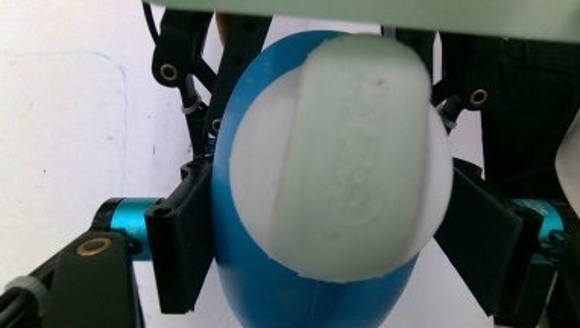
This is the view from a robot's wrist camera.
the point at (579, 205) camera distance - 341 millimeters.
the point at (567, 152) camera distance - 352 millimeters.
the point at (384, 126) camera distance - 68 millimeters.
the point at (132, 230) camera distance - 79 millimeters.
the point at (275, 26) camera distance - 285 millimeters.
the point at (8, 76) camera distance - 288 millimeters.
